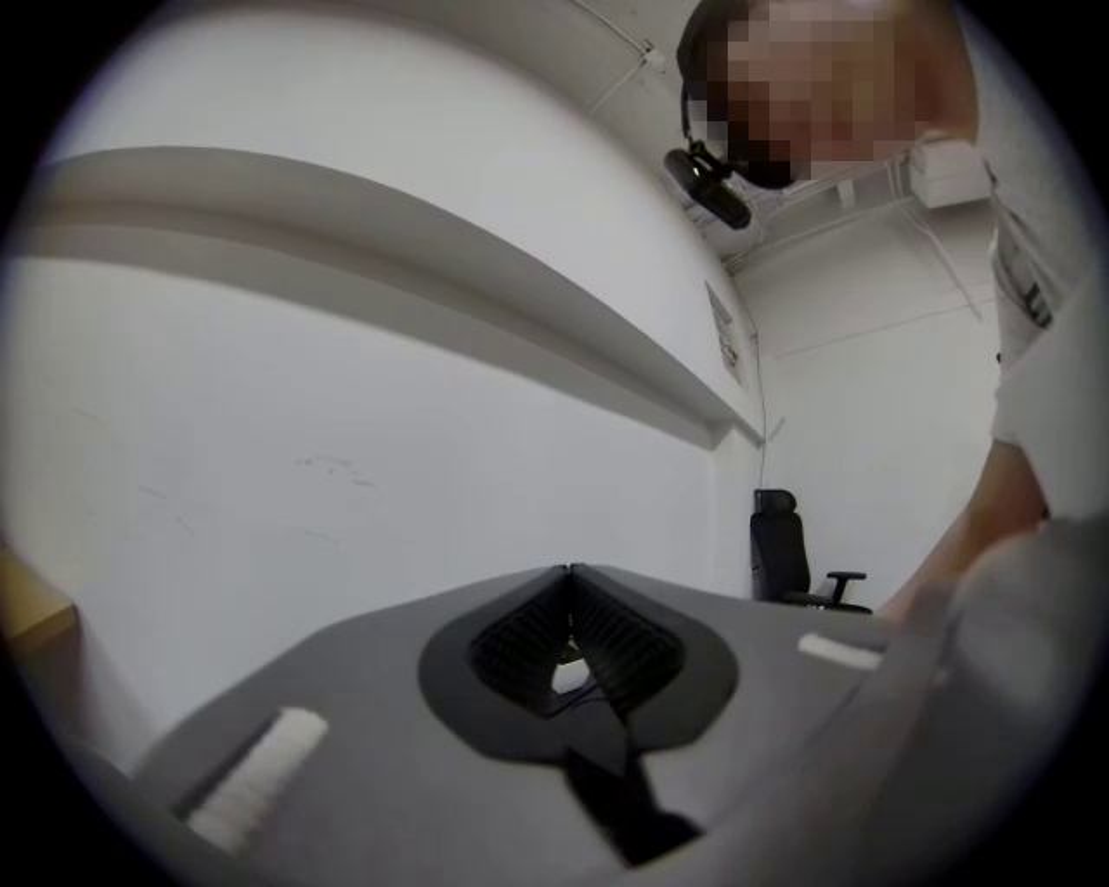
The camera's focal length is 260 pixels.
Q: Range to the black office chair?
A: 1072 mm.
